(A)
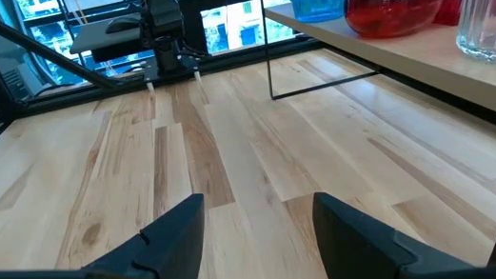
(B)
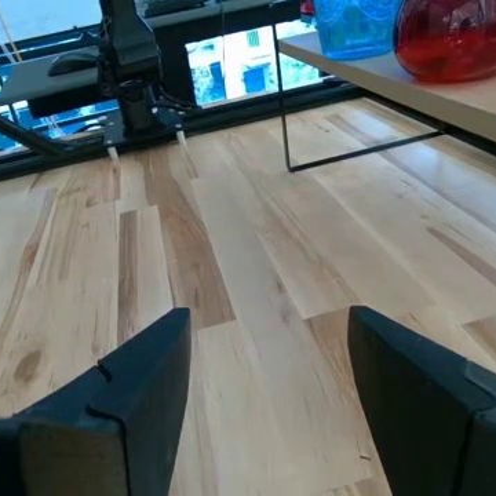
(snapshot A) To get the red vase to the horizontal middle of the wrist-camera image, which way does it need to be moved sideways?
left
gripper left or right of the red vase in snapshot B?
left
